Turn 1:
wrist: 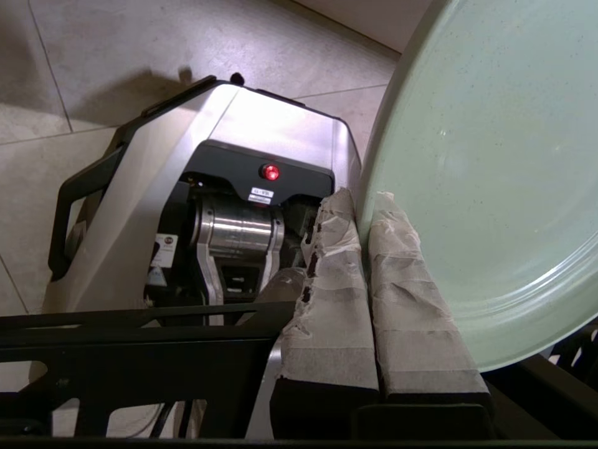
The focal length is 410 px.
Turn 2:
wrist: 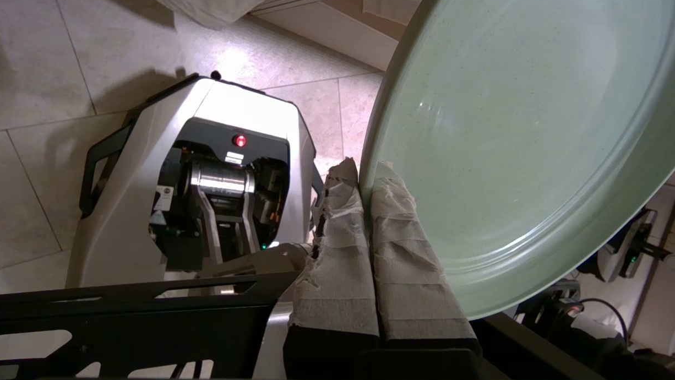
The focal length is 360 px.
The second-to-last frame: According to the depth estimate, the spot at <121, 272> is 621 millimeters from the camera.
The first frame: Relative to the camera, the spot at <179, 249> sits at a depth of 687 millimeters.
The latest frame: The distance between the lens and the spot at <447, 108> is 145 millimeters.
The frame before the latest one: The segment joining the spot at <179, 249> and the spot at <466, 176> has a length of 595 millimeters.
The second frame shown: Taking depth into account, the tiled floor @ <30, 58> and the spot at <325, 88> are 733 millimeters apart.
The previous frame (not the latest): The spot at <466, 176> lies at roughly 157 millimeters from the camera.
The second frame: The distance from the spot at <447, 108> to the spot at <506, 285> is 114 millimeters.
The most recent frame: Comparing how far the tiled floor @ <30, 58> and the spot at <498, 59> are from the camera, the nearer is the spot at <498, 59>.
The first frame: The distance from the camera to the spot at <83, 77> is 725 millimeters.
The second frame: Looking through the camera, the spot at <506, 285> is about 200 millimeters away.
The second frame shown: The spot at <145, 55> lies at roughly 873 millimeters from the camera.
